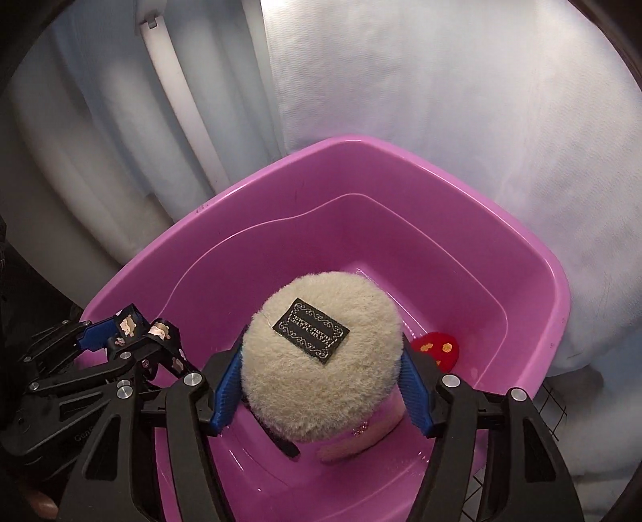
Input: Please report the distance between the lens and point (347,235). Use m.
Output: 0.298 metres
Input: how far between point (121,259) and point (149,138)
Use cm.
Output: 23.7 centimetres
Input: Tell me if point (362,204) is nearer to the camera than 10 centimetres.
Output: No
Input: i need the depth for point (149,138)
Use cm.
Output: 24.4 centimetres
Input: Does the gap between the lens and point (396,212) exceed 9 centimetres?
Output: Yes
